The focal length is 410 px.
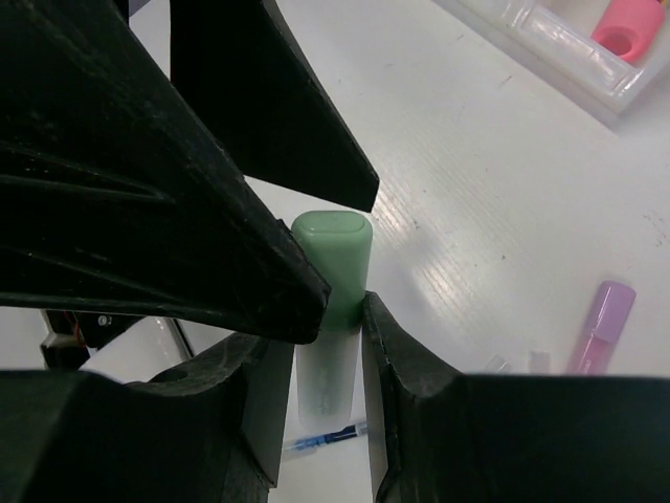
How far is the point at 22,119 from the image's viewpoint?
66 mm

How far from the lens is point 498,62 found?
1.214 ft

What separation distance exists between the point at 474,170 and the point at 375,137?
0.316 ft

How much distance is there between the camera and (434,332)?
33.6 centimetres

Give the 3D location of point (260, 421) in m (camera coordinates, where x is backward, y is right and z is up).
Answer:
(-0.083, -0.017, -0.035)

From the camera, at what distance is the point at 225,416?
61 mm

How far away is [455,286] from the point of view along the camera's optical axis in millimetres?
339

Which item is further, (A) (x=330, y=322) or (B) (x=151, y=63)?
(A) (x=330, y=322)

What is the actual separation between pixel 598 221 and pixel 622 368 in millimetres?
111

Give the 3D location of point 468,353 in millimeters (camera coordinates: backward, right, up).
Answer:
(-326, 99, -83)

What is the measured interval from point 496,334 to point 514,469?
31.8cm

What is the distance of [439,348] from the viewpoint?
1.090 feet

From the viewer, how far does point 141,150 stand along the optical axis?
0.217ft

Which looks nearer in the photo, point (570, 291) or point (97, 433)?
point (97, 433)

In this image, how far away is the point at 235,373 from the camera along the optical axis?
0.076m

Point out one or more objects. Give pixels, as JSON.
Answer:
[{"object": "green highlighter", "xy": [332, 272]}]

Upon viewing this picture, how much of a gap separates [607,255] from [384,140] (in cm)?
20.8

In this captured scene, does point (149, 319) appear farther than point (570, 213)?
Yes
